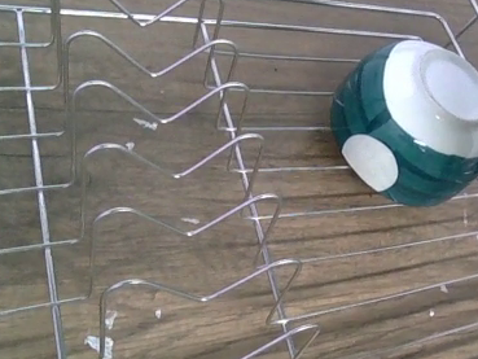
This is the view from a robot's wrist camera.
Q: To push the dish rack at pixel (x=130, y=196) off the nearer of the photo's left and right edges, which side of it do I poke, left or right?
A. right B. left
A: A
Q: Would the cream-and-teal bowl at pixel (x=411, y=114) appear on the left or right if this photo were shown mirrored?
A. right B. left
A: B
Q: Seen through the back of a slide of this image, which side holds the cream-and-teal bowl at pixel (x=411, y=114), left or right?
A. right B. left
A: B
Q: With the camera turning leftward, would whatever is at the centre of the current view leave the shot earlier or later than the dish rack at pixel (x=130, y=196)?
A. earlier B. later
A: A
